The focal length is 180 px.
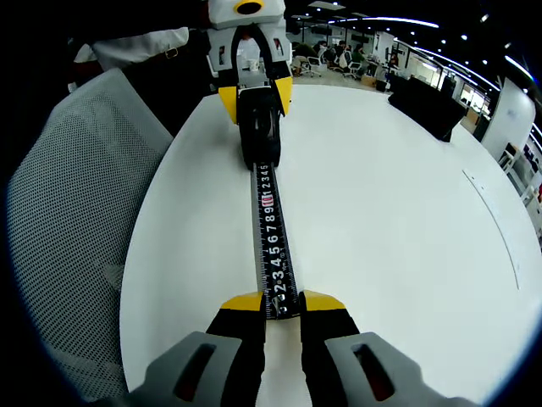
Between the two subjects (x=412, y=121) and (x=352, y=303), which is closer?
(x=352, y=303)

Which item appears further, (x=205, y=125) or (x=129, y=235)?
(x=205, y=125)

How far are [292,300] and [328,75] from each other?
15.333 ft

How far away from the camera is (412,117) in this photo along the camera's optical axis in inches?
13.61

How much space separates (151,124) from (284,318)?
0.353m

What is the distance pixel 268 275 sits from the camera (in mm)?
120

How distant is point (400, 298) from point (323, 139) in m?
0.230

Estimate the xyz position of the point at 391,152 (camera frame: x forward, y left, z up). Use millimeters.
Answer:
(237, -183, 89)

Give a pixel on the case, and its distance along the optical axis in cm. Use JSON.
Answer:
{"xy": [255, 123], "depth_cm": 16.9}

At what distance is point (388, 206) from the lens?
0.171m

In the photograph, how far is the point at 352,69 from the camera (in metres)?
3.163

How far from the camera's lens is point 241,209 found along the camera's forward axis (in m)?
0.174

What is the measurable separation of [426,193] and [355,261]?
15.8 centimetres

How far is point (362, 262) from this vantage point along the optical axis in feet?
0.445

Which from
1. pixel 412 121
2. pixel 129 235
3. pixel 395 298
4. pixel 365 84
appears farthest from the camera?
pixel 365 84

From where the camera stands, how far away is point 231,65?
5.79 inches

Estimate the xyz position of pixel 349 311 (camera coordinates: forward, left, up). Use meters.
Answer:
(0.112, -0.054, -0.078)

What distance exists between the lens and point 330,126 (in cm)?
27.9
